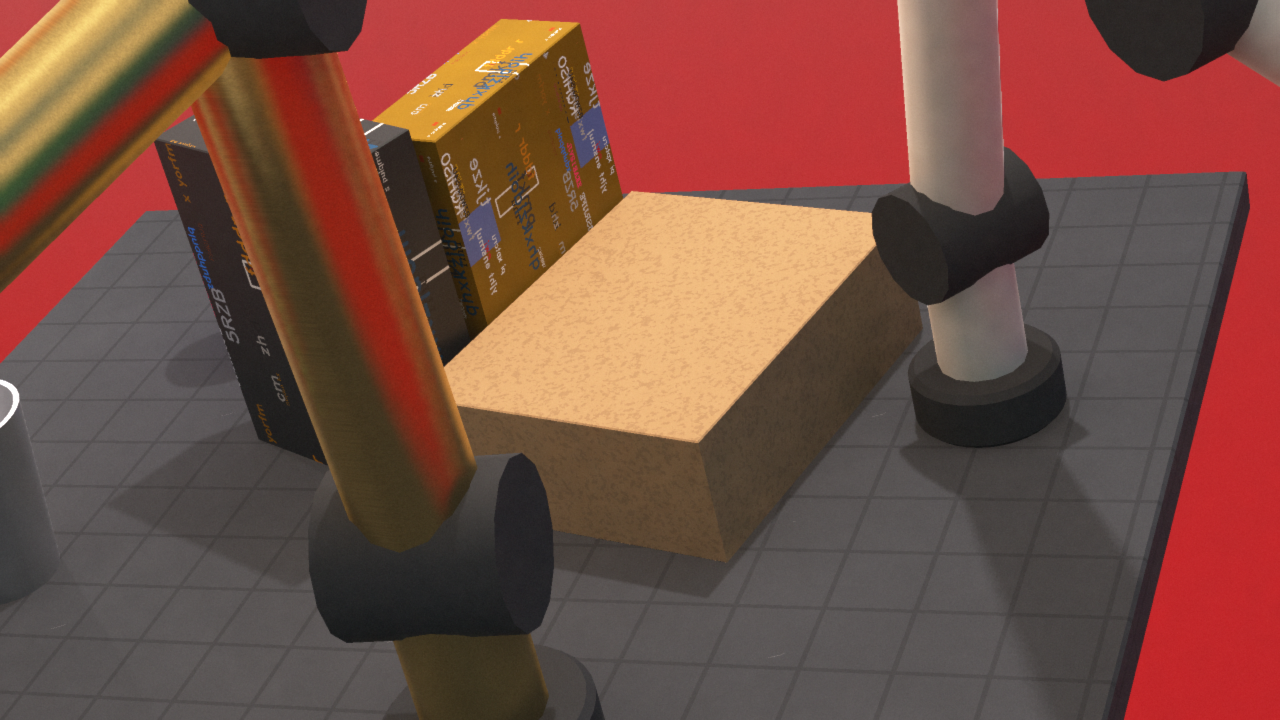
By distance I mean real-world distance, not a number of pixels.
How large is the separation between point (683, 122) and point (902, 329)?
2321mm

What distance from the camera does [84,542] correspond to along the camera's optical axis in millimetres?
1480

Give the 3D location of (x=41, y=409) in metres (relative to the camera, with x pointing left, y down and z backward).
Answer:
(0.401, 0.033, -1.638)

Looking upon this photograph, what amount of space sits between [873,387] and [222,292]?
394 millimetres

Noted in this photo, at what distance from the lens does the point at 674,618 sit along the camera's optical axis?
1286 mm

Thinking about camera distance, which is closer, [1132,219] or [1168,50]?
[1168,50]

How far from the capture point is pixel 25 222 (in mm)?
929

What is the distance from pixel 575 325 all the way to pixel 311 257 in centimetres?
40.7

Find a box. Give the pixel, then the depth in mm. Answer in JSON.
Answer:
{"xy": [685, 365], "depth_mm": 1348}

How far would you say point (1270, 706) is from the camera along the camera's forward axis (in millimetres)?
2348

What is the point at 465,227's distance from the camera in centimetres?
140.9

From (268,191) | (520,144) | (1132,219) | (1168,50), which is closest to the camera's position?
(1168,50)

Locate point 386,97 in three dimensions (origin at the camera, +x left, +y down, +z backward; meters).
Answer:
(0.424, -0.439, -4.085)

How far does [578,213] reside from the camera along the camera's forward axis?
1.502m

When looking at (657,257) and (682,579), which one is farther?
(657,257)

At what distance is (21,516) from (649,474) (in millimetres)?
381

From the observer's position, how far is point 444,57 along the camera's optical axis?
4.179m

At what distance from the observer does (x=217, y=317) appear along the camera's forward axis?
4.896 feet
